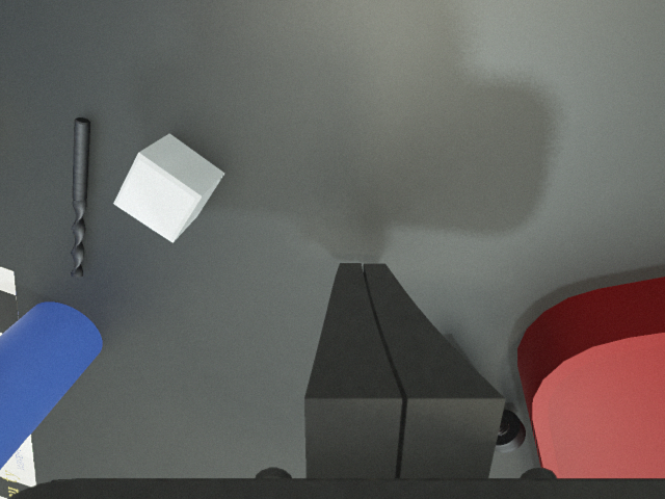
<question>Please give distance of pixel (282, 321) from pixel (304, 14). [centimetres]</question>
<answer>10.3 cm</answer>
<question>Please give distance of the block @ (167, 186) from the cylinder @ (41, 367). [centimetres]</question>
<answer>9.3 cm</answer>
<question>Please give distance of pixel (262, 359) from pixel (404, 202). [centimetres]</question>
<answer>9.0 cm</answer>
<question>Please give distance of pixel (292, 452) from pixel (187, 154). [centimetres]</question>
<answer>14.9 cm</answer>
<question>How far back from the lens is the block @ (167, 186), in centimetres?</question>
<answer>11.8 cm</answer>
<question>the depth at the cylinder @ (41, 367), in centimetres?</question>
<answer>15.6 cm</answer>
